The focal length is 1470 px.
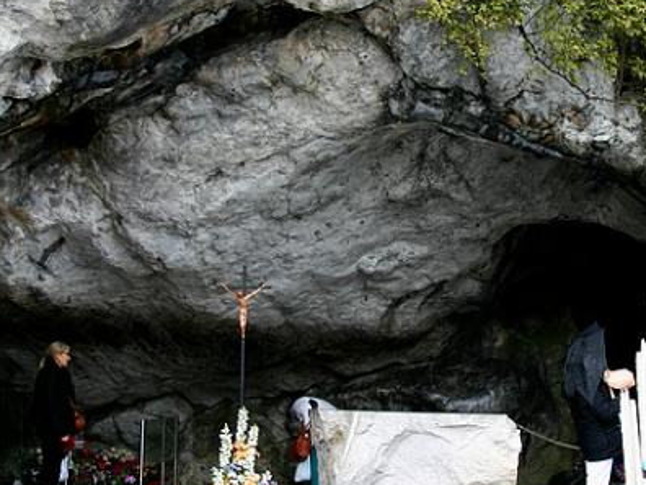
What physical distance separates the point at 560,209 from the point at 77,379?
19.3 ft

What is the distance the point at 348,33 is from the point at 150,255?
3095 millimetres

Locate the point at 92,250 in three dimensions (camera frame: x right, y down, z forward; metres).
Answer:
(-2.18, 0.08, 14.03)

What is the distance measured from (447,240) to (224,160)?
9.07 ft

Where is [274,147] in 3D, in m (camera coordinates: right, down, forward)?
(-0.42, -0.84, 13.01)

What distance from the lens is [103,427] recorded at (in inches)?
680

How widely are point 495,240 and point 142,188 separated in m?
3.78

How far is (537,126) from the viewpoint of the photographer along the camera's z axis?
41.9 ft

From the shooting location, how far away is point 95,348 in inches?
634

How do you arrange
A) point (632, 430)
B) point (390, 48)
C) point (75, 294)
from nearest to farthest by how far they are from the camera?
1. point (632, 430)
2. point (390, 48)
3. point (75, 294)

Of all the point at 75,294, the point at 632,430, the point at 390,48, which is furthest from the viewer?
the point at 75,294

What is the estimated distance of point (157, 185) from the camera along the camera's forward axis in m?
13.3

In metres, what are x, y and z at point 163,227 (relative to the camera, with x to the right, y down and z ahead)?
(-1.47, -0.14, 13.71)

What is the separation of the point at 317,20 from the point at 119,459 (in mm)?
6674

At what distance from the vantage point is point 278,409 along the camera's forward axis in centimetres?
1706

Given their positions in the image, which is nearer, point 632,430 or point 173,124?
point 632,430

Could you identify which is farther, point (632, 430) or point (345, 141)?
point (345, 141)

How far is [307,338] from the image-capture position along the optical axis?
623 inches

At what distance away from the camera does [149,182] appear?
13274 mm

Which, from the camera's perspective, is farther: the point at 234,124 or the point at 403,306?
the point at 403,306

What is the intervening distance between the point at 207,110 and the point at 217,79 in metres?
0.35

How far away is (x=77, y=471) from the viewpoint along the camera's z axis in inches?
661

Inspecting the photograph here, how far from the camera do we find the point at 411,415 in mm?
11812
